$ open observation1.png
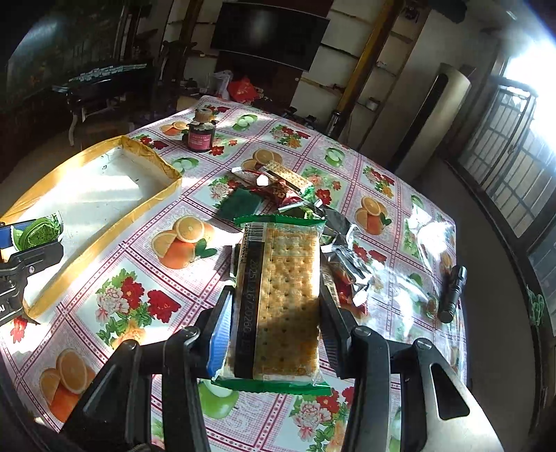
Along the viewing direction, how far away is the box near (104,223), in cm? 22.9 cm
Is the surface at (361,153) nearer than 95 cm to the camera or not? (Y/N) N
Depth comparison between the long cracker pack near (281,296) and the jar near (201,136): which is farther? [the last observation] the jar
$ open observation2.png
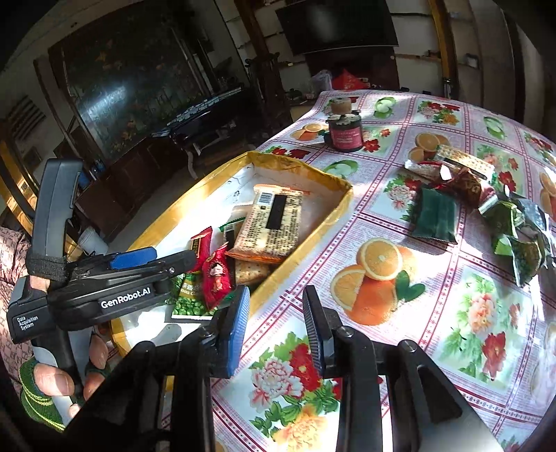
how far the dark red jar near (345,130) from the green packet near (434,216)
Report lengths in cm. 19.1 cm
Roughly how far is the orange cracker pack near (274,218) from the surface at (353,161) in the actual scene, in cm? 17.6 cm
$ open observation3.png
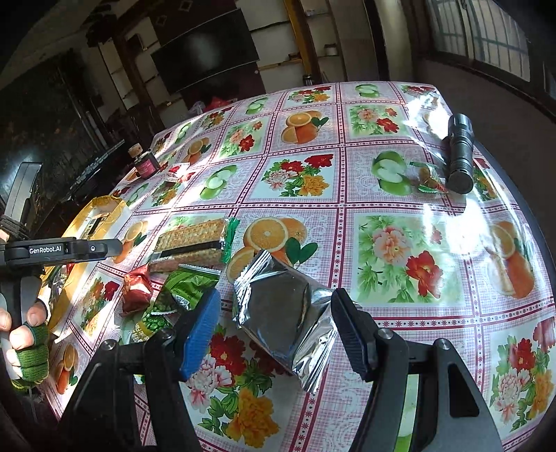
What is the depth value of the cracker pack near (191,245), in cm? 20.5 cm
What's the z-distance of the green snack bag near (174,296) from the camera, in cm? 15.3 cm
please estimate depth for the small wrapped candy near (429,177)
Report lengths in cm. 18.3 cm
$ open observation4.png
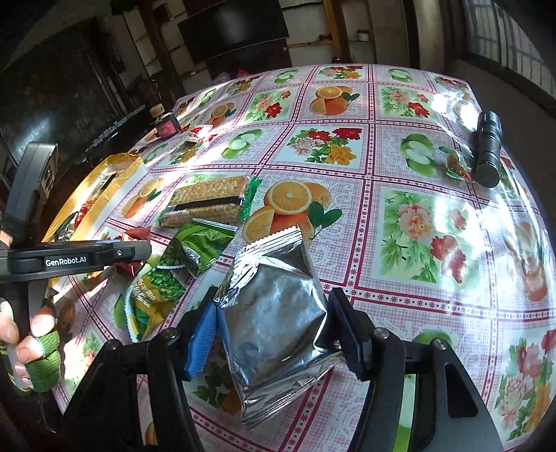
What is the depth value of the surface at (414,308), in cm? 11.1 cm
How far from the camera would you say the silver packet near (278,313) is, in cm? 10.0 cm
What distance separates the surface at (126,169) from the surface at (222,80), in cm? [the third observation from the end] 191.9 cm
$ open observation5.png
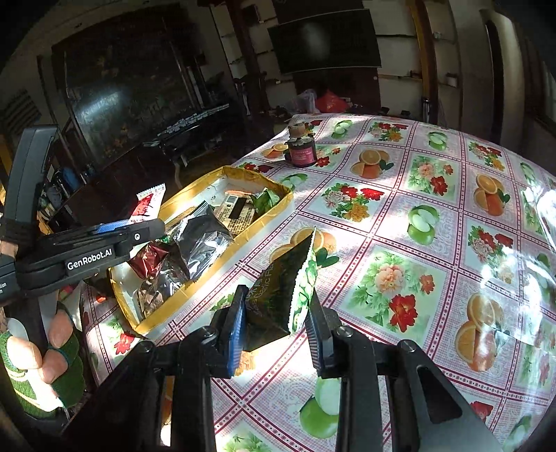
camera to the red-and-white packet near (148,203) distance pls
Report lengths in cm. 19.1 cm
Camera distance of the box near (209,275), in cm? 25.0 cm
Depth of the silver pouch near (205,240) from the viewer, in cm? 23.4 cm
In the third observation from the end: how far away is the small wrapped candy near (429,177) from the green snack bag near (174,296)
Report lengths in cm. 27.4 cm
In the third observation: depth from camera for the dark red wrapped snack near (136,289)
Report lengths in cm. 18.1 cm
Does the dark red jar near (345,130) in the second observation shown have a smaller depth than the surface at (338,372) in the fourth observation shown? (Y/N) N
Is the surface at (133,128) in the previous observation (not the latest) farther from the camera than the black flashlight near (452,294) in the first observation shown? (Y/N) Y
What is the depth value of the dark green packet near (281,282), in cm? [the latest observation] 9.7 cm
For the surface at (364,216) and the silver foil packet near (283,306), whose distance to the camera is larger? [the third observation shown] the surface at (364,216)
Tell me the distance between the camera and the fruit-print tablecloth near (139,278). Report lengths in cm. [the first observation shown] 20.6 cm
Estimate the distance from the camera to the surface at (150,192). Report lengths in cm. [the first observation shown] 29.2 cm
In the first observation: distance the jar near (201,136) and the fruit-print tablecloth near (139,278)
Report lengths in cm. 29.6 cm
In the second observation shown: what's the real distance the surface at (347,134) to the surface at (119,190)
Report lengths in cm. 279.1 cm
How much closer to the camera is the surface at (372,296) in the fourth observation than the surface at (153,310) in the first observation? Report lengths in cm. 6.4 cm
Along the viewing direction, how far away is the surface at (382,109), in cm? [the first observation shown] 164.3 cm
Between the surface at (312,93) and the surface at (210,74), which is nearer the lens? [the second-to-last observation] the surface at (312,93)
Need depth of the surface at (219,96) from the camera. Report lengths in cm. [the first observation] 182.0 cm
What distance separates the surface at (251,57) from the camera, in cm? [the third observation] 162.2 cm
